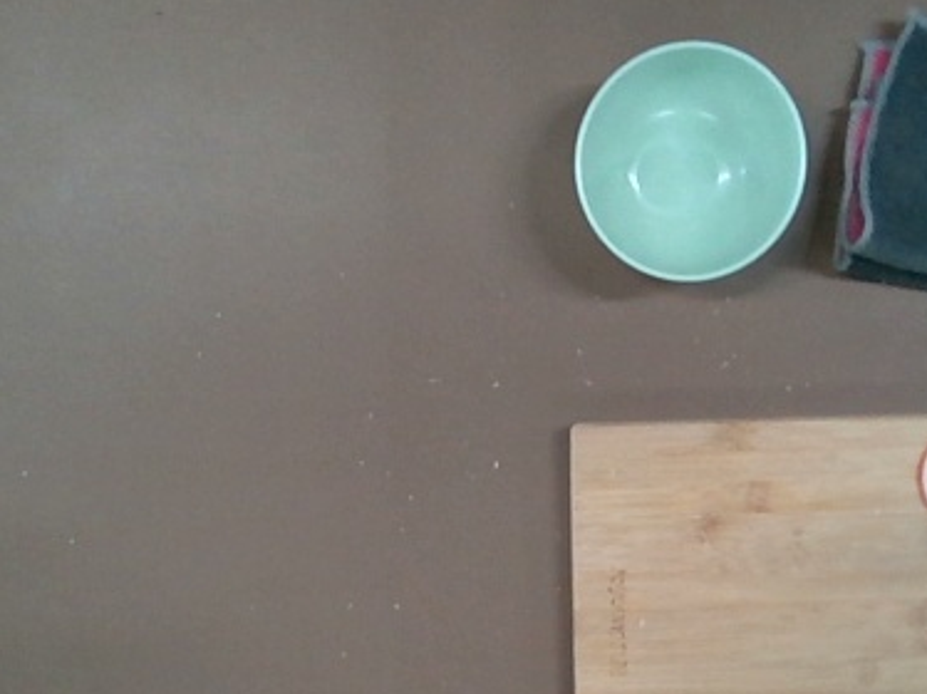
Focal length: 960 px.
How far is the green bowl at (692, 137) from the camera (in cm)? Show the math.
True size ≈ 12.1 cm
Edge pixels: (690, 43), (690, 281)
Size in pixels = 281 − 43 = 238 px
Depth = focal length × true size ÷ size in pixels = 960 × 12.1 ÷ 238 = 48.8 cm
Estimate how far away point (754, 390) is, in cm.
57.1
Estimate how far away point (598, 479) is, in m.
0.570
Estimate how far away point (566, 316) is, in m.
0.565
